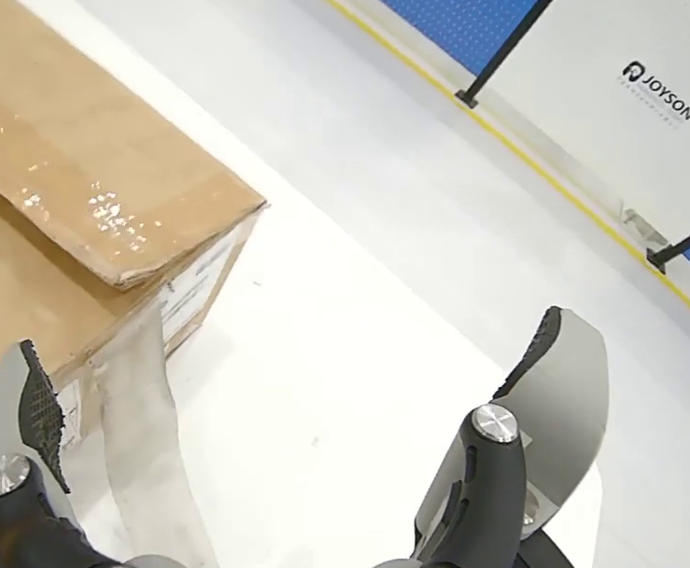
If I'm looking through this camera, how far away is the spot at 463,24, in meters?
2.554 m

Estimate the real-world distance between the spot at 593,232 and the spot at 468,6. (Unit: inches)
54.6 in

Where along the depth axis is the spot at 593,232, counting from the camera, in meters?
2.517 m

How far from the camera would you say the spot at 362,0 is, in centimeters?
270.9 cm

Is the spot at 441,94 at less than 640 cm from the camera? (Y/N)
Y

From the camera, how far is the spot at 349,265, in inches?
19.9 in

